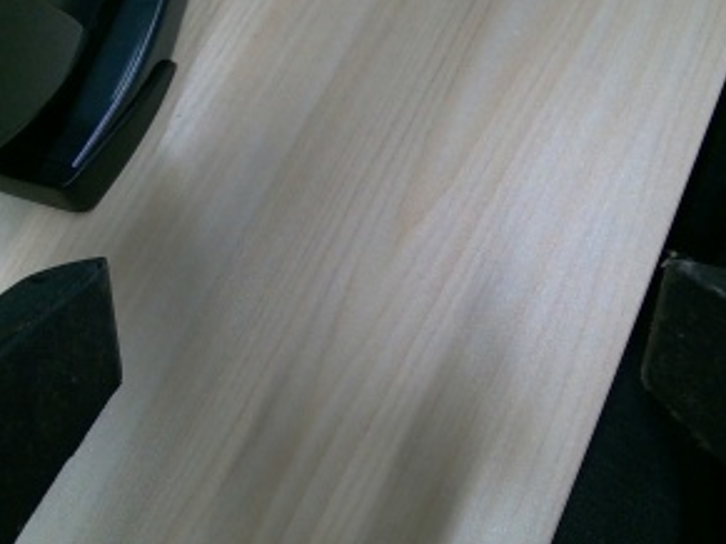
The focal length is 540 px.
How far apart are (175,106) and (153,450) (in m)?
0.096

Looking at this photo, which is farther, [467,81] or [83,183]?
[467,81]

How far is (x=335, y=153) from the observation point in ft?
0.511

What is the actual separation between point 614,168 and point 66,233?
0.514 feet

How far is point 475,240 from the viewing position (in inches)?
6.00

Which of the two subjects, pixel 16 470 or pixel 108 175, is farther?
pixel 108 175

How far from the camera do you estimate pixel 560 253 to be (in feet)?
0.502

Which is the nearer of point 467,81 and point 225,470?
point 225,470

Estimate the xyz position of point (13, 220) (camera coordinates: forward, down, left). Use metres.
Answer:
(0.146, -0.014, 0.097)

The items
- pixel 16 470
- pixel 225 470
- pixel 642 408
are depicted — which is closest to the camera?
pixel 16 470

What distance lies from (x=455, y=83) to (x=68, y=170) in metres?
0.110

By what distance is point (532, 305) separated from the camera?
149 mm

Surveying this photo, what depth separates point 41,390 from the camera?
0.068 meters

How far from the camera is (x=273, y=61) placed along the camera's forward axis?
161 millimetres

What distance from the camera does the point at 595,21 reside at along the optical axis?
0.170m

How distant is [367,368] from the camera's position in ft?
0.469

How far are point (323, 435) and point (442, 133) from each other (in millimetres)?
91

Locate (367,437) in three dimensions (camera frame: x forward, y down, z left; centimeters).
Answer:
(13.9, 4.3, -0.1)

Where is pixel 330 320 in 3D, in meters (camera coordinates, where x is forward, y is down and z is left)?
(0.145, 0.013, 0.009)

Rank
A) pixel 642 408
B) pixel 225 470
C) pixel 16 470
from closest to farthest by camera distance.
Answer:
pixel 16 470
pixel 225 470
pixel 642 408

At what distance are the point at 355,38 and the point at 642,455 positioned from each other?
0.150 meters

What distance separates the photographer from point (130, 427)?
0.136m

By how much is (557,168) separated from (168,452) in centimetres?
13.2
